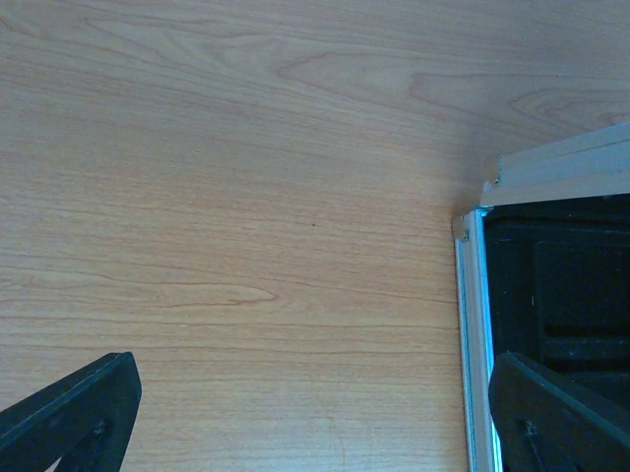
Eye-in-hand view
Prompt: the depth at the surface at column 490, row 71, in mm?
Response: 327 millimeters

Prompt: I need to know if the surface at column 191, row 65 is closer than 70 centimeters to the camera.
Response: yep

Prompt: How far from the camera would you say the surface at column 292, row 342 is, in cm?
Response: 25.2 centimeters

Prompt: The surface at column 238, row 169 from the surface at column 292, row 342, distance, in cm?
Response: 12.2 centimeters

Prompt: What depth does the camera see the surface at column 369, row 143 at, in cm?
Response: 29.0 centimeters

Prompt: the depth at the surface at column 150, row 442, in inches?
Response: 8.8 inches

